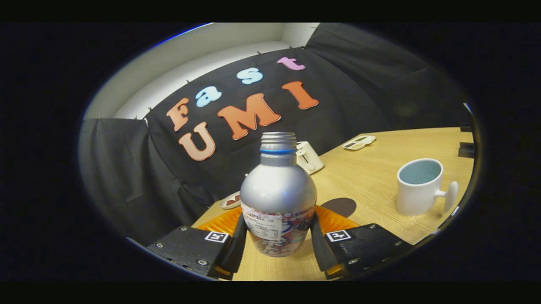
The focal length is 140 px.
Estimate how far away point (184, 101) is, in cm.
74.0
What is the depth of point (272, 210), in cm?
8.2
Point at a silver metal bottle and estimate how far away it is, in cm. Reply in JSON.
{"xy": [279, 193], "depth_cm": 8.4}
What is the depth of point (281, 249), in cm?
10.0
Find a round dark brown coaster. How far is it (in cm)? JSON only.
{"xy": [342, 205], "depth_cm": 24.3}
